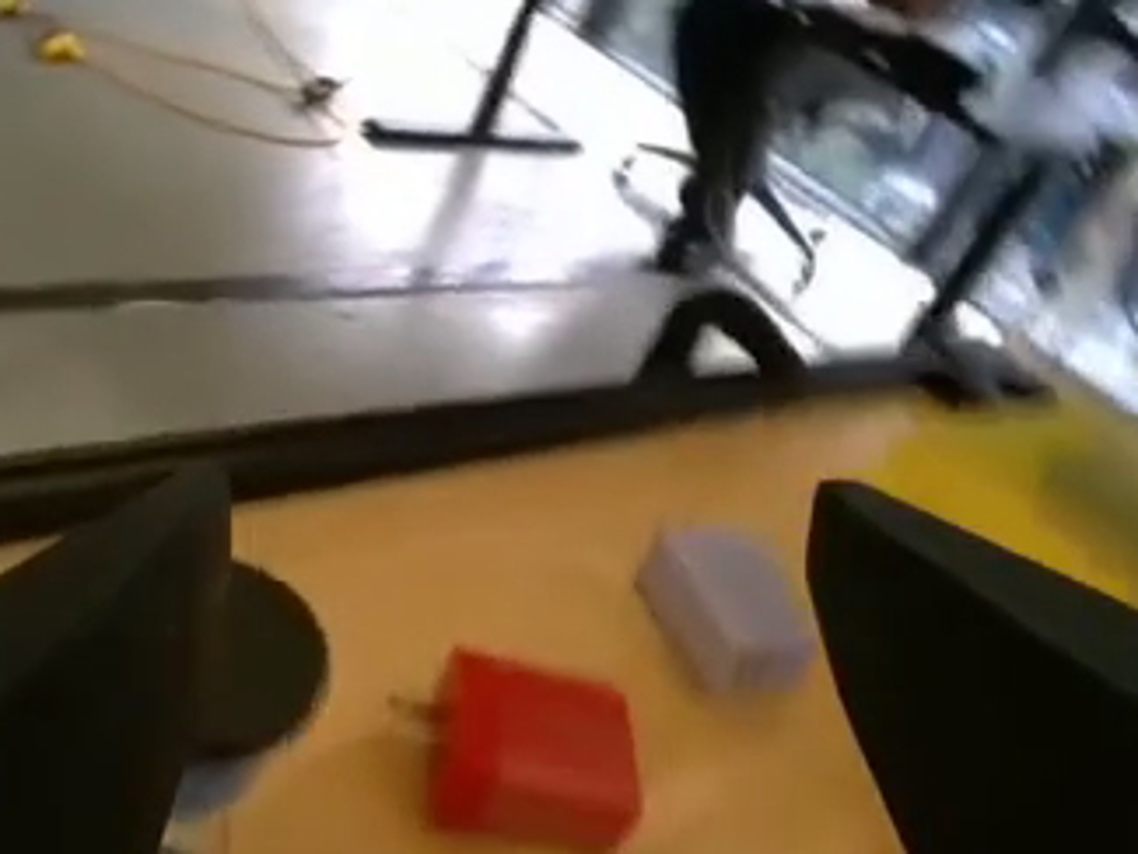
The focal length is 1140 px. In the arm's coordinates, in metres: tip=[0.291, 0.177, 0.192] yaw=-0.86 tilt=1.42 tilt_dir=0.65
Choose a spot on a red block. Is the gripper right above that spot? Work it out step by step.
Red block: pixel (530, 743)
Going straight down, the gripper lands: below the image
Error right in the image ≈ 0.092 m
Error up in the image ≈ 0.132 m
Image right, in the arm's axes = (cos(yaw), sin(yaw)) = (cos(-0.86), sin(-0.86)) = (0.652, -0.758)
Image up, in the arm's axes = (-sin(yaw), cos(yaw)) = (0.758, 0.652)
Move = error right * image right + error up * image up = 0.092 * (0.652, -0.758) + 0.132 * (0.758, 0.652) = (0.160, 0.016) m
Target = tip + move = (0.291, 0.177) + (0.160, 0.016) = (0.451, 0.193) m
Length of the move = sqrt(0.160^2 + 0.016^2) = 0.161 m
Lined up (within 0.02 m)? 0.161 >= 0.02, so no
